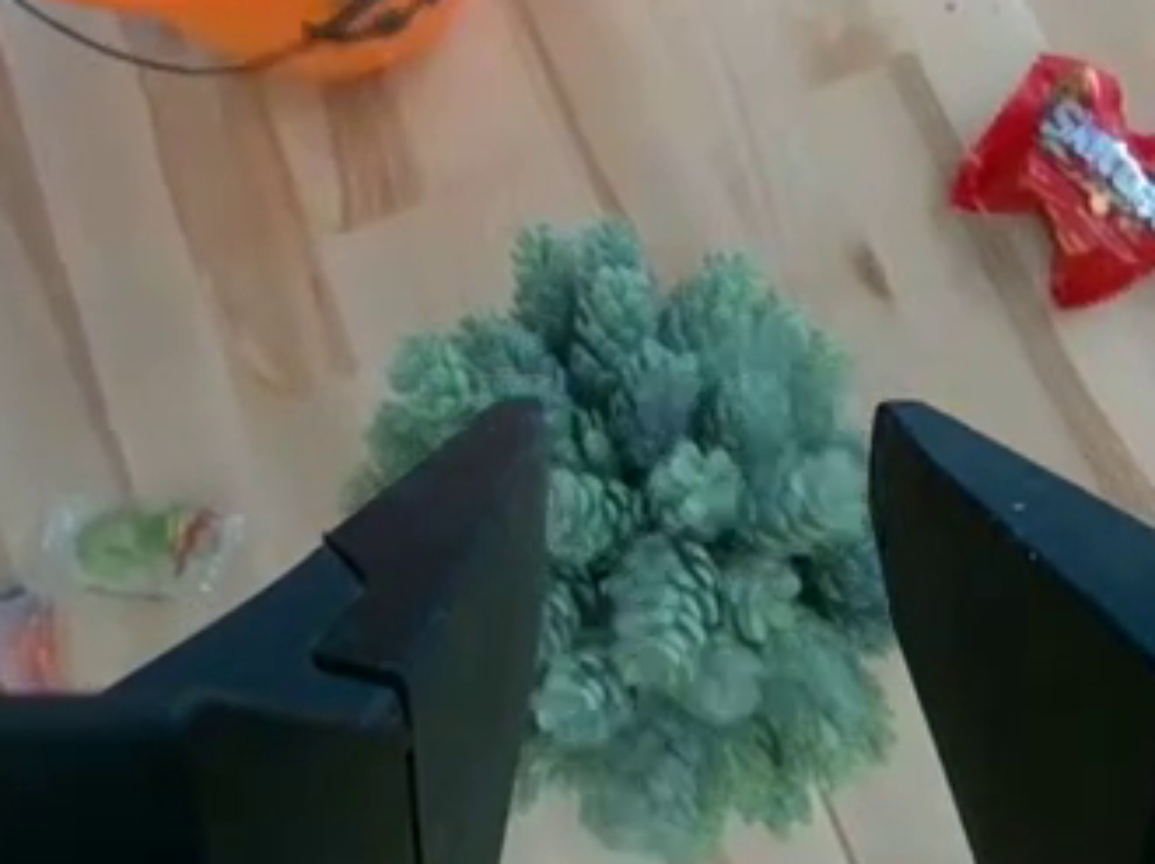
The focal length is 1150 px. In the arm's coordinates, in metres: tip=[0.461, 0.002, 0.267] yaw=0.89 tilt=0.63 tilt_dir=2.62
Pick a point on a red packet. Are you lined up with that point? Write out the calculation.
Red packet: at (1121, 190)
Where the gripper would land if it went straight down: (759, 530)
Gap right in the image ≈ 0.115 m
Gap up in the image ≈ 0.107 m
Image right, in the arm's axes = (cos(yaw), sin(yaw)) = (cos(0.89), sin(0.89)) = (0.629, 0.777)
Image up, in the arm's axes = (-sin(yaw), cos(yaw)) = (-0.777, 0.629)
Move = gap right · image right + gap up · image up = 0.115 · (0.629, 0.777) + 0.107 · (-0.777, 0.629) = (-0.011, 0.157) m
Goal = tip + move = (0.461, 0.002) + (-0.011, 0.157) = (0.450, 0.159) m
Distance to move = √((-0.011)² + 0.157²) = 0.157 m
Lined up (within 0.02 m)? 0.157 ≥ 0.02, so no
